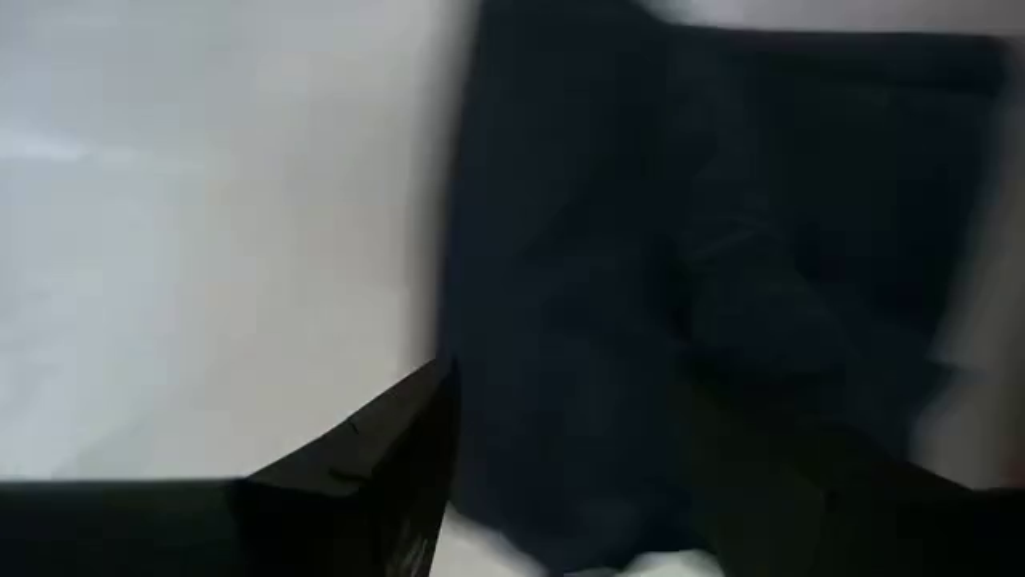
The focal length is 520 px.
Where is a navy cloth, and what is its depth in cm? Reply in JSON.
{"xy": [716, 178], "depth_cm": 17.6}
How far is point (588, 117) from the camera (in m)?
0.178
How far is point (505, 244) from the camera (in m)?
0.185
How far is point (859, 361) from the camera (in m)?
0.175
